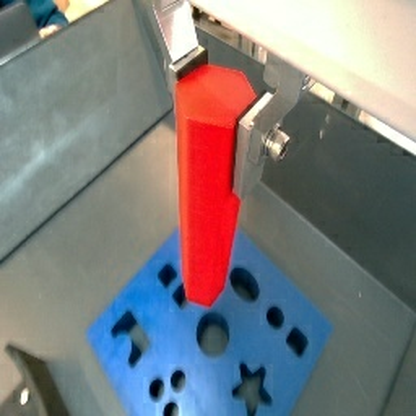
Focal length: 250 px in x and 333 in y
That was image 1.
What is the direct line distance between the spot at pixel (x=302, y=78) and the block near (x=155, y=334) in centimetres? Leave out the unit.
30.2
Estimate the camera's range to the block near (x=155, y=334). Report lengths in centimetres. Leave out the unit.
32.9
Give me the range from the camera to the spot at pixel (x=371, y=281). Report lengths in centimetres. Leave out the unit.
39.5
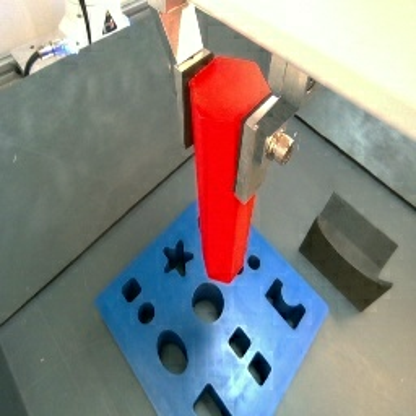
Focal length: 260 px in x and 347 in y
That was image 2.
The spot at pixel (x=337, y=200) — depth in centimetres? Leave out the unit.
46.7
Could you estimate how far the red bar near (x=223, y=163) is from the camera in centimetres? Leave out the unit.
13.7
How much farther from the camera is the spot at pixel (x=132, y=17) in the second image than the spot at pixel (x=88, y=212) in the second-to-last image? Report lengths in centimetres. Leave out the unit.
29.6
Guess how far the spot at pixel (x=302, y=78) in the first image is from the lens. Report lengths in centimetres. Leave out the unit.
9.3
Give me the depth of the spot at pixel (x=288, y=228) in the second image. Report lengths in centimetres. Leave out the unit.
47.1
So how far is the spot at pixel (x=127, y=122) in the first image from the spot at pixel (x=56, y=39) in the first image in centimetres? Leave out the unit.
16.8
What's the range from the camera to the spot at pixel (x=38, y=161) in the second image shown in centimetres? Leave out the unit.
37.5
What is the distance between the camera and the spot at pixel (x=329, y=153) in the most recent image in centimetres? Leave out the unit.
57.0
